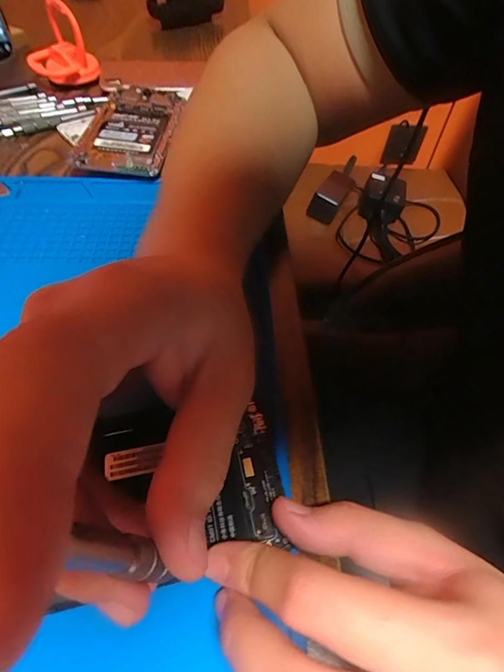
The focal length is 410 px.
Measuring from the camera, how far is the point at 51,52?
0.422 m

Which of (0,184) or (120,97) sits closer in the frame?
(0,184)

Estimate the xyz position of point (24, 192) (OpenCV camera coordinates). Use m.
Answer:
(-0.172, -0.108, 0.307)

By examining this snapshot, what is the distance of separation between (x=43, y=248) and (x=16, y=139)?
0.169 meters

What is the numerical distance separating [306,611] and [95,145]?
0.345 m

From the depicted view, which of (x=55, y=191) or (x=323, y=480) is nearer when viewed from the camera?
(x=323, y=480)

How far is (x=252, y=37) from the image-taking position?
0.293 meters

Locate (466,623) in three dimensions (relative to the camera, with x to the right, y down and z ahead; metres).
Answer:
(0.058, 0.078, 0.111)

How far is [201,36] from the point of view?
1.814 ft

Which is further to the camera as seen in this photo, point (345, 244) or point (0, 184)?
point (345, 244)

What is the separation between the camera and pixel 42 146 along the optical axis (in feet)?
1.165

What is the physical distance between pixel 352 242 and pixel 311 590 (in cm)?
74.3

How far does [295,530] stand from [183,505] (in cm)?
5.8

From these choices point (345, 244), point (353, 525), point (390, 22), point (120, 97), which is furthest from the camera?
point (345, 244)

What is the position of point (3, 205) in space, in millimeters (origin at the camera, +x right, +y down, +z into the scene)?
(-181, -95, 297)

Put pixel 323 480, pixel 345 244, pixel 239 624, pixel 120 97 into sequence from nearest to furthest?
pixel 239 624 → pixel 323 480 → pixel 120 97 → pixel 345 244

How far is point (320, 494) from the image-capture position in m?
0.180

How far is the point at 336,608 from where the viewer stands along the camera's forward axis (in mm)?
115

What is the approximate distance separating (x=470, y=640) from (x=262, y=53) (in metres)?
0.334

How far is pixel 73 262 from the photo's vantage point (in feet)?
0.871

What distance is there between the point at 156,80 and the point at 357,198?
1.681 feet

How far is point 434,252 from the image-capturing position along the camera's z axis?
0.526 metres

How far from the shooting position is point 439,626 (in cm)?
11.0
